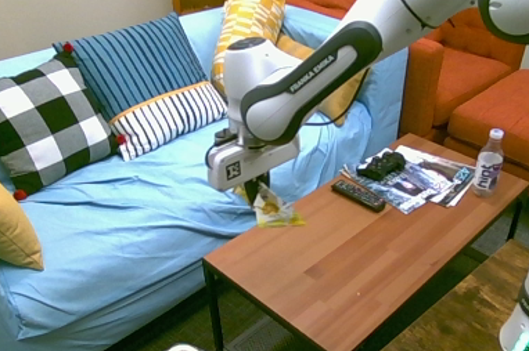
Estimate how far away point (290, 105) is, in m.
0.824
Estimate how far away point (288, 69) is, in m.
0.905
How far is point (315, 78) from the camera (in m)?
0.796
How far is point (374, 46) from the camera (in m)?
0.762
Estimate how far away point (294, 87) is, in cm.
81.0
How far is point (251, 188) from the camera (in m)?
1.064
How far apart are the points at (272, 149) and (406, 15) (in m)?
0.396
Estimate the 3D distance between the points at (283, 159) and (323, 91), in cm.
29.8
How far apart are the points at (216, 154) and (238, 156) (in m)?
0.042
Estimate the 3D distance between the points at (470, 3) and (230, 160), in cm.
47.8
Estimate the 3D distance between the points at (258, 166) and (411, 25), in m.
0.409
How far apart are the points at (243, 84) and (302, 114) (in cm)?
15.2
